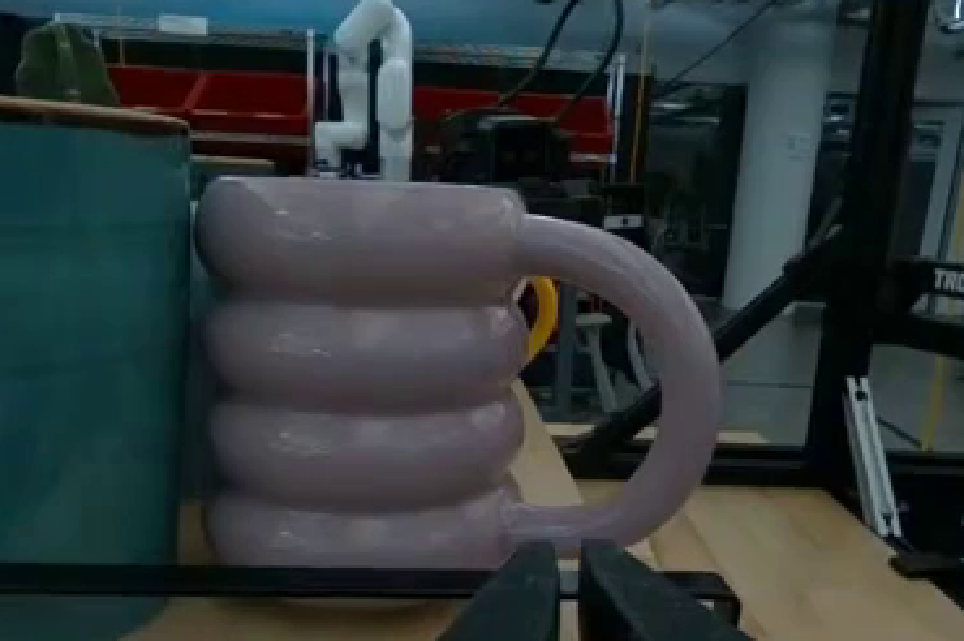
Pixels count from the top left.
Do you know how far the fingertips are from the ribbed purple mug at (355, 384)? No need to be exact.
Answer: About 10 centimetres
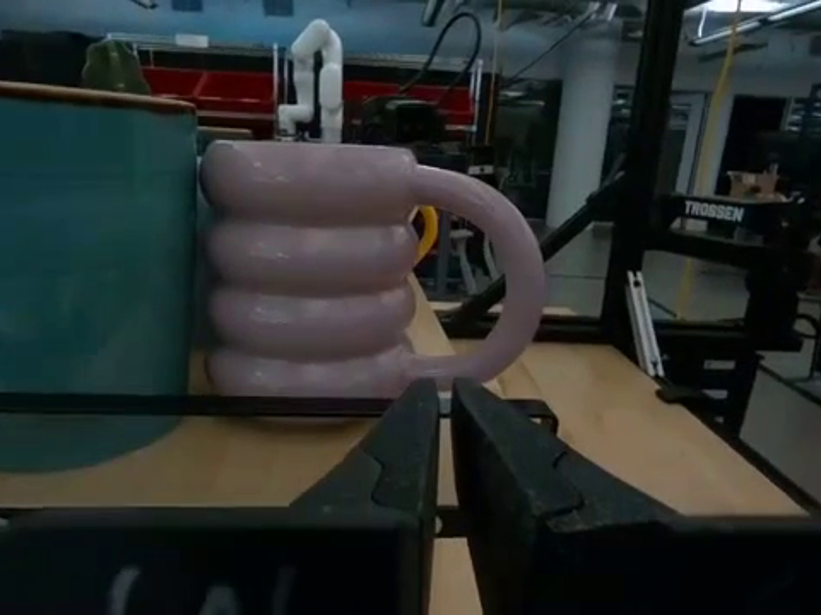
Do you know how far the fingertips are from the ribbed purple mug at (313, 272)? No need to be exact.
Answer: About 10 centimetres
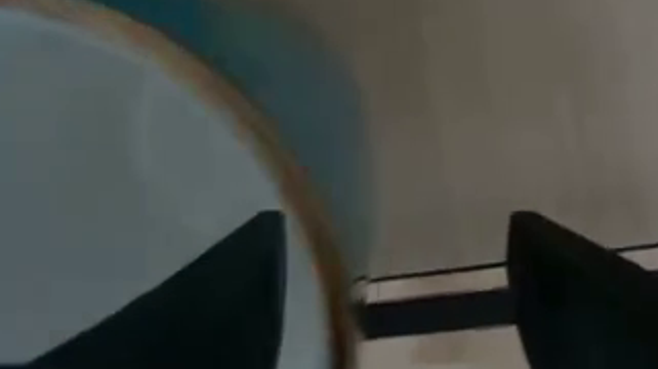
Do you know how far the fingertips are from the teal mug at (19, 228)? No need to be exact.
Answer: About 7 centimetres
